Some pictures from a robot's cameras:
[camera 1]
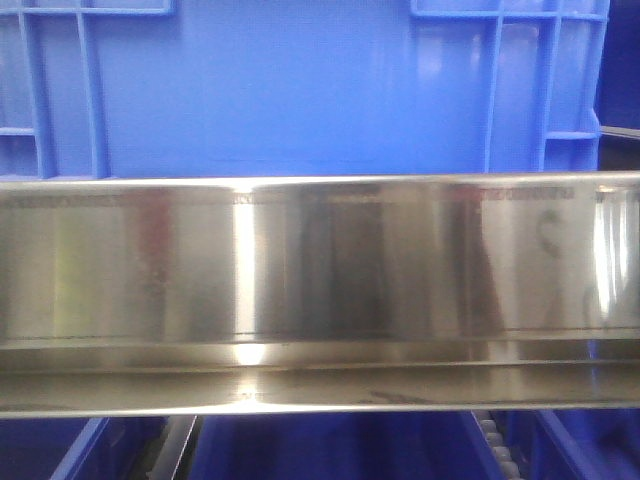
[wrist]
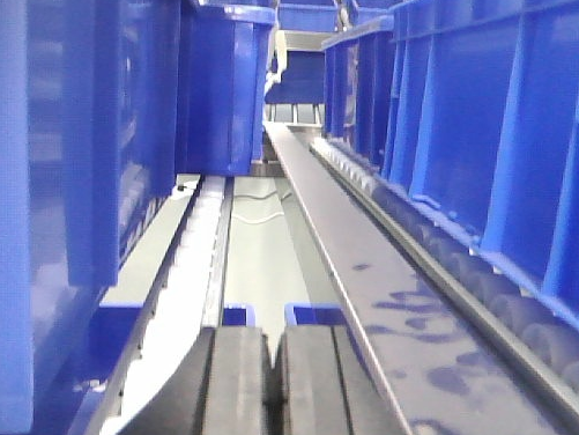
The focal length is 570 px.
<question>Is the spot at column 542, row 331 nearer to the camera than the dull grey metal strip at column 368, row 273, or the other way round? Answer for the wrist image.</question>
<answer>Pretty sure it's the spot at column 542, row 331.</answer>
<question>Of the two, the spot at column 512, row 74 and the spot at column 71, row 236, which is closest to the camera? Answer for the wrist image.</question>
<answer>That would be the spot at column 71, row 236.</answer>
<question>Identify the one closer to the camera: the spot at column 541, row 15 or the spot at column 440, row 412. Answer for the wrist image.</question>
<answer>The spot at column 440, row 412 is in front.</answer>
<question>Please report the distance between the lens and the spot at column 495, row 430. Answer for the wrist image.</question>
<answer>The camera is 20.4 cm from the spot at column 495, row 430.</answer>
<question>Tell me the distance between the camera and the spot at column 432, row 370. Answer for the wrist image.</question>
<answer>It's about 22.8 cm away.</answer>
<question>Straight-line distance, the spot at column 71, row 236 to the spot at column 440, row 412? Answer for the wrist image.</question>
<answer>Approximately 15.4 cm.</answer>
